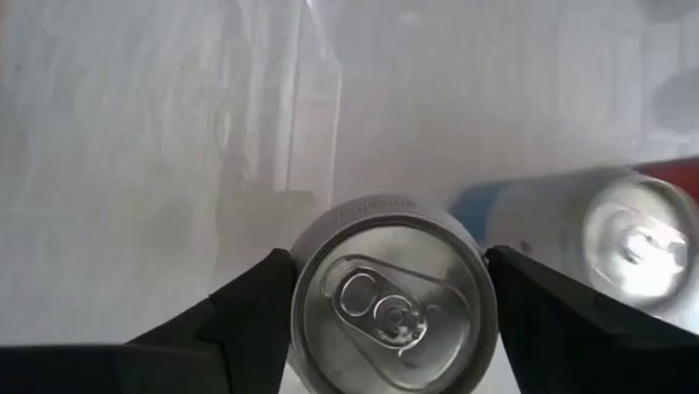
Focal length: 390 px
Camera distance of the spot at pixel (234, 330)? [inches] Measured from the camera, the spot at pixel (234, 330) is 2.5 in away.
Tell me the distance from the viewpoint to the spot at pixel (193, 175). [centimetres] The z-distance from the camera to the spot at pixel (193, 175) is 24.7 cm.
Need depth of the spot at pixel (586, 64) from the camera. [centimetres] The estimated depth of the spot at pixel (586, 64) from the camera is 28.6 cm.
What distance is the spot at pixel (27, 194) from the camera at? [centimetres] The estimated depth of the spot at pixel (27, 194) from the camera is 23.4 cm.
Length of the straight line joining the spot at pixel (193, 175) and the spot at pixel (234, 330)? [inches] The spot at pixel (193, 175) and the spot at pixel (234, 330) sit about 8.0 in from each other.
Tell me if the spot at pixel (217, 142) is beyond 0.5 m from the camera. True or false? false
